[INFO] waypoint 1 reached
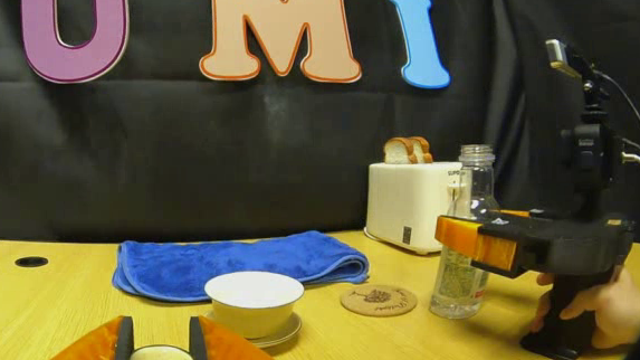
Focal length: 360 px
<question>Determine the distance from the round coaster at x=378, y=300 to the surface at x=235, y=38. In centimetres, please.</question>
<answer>53.9 cm.</answer>
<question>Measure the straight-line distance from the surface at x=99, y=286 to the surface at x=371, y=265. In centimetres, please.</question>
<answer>39.0 cm.</answer>
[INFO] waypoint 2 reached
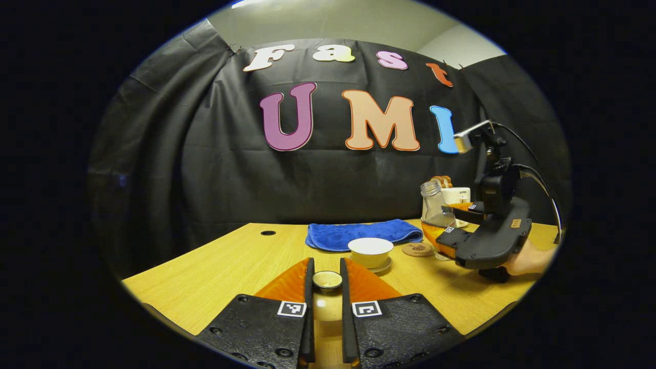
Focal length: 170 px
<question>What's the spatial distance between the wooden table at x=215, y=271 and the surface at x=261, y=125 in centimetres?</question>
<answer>63.4 cm.</answer>
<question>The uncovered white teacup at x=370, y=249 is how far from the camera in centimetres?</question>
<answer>26.8 cm.</answer>
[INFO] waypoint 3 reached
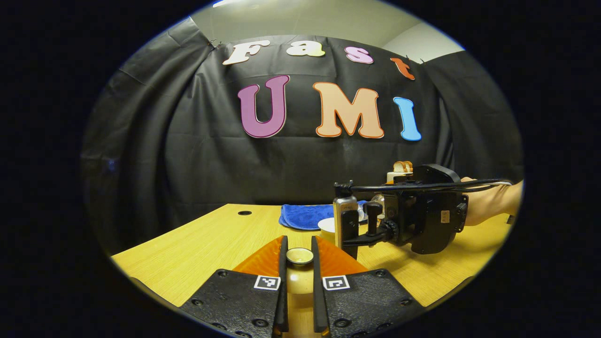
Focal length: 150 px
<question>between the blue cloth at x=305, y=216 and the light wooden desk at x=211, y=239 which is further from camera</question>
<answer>The blue cloth.</answer>
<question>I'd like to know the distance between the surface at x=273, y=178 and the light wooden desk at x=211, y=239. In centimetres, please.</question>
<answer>40.8 cm.</answer>
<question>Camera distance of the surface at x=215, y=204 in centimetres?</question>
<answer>62.1 cm.</answer>
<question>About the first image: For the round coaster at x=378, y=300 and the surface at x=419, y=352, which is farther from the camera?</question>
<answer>The round coaster at x=378, y=300.</answer>
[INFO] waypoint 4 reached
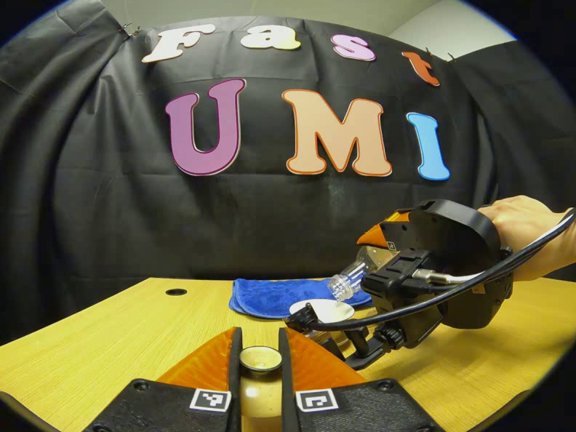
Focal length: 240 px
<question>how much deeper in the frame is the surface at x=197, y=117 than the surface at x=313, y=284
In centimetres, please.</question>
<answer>12.0 cm.</answer>
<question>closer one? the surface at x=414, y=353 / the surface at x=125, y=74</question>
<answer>The surface at x=414, y=353.</answer>
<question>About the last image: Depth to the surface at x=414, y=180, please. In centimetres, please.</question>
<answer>69.9 cm.</answer>
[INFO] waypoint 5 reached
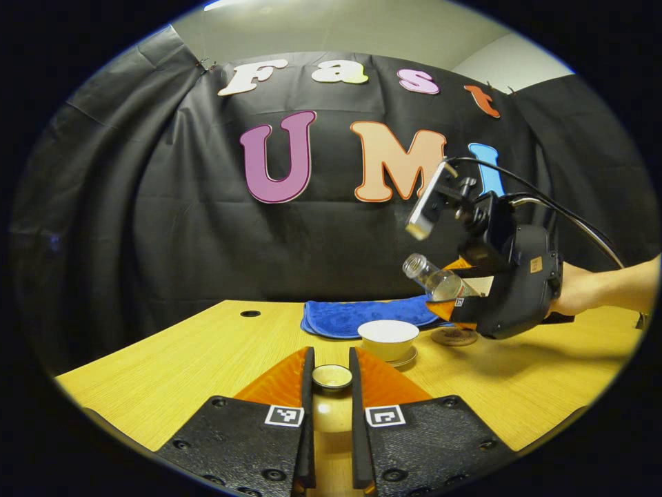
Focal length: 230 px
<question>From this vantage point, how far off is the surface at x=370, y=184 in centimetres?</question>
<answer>62.4 cm.</answer>
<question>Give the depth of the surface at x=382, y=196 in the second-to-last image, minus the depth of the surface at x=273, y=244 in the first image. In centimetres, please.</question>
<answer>14.5 cm.</answer>
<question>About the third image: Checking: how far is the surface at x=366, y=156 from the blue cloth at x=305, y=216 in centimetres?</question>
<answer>42.6 cm.</answer>
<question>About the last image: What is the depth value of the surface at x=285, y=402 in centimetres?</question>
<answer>7.7 cm.</answer>
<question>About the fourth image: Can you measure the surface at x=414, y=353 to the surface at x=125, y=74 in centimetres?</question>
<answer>115.4 cm.</answer>
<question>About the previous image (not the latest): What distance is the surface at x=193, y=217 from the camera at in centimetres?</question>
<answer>61.2 cm.</answer>
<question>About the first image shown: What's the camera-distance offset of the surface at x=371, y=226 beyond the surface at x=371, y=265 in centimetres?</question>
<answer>18.8 cm.</answer>
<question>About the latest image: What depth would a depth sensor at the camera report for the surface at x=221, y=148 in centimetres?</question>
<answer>61.7 cm.</answer>
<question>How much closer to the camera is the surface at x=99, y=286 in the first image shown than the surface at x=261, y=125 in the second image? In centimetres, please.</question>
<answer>25.1 cm.</answer>
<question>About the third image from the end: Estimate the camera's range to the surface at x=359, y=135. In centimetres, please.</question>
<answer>62.9 cm.</answer>
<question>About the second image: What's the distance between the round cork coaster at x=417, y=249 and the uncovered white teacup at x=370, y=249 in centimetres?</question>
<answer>16.7 cm.</answer>
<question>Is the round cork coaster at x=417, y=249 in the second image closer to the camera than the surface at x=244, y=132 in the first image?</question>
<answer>Yes.</answer>
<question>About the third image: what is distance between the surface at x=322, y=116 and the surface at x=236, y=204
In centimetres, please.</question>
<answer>60.0 cm.</answer>
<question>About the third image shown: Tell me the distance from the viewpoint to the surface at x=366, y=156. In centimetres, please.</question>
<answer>63.7 cm.</answer>
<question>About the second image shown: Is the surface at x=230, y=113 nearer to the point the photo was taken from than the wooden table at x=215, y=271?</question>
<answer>No.</answer>
